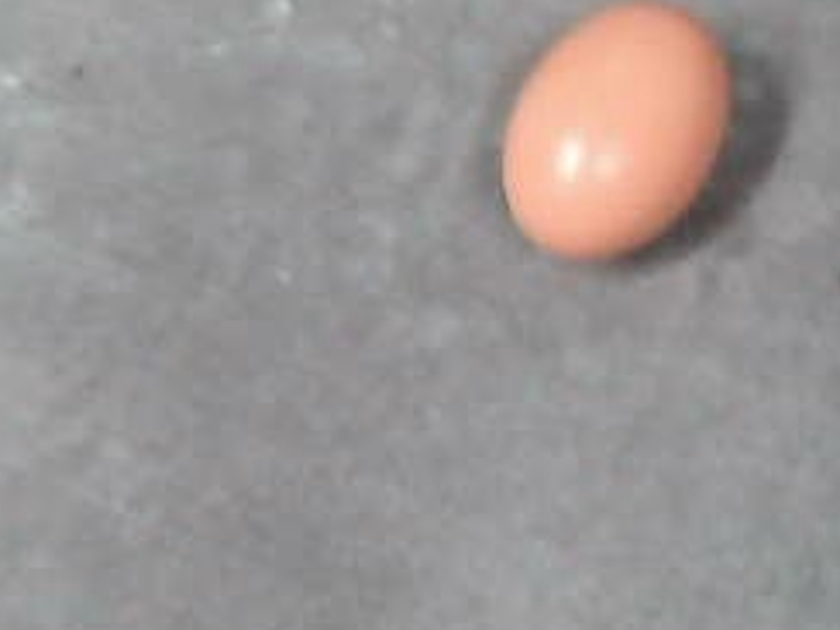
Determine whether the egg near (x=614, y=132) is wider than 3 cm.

Yep

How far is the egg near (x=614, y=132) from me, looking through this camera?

Around 32.2 cm

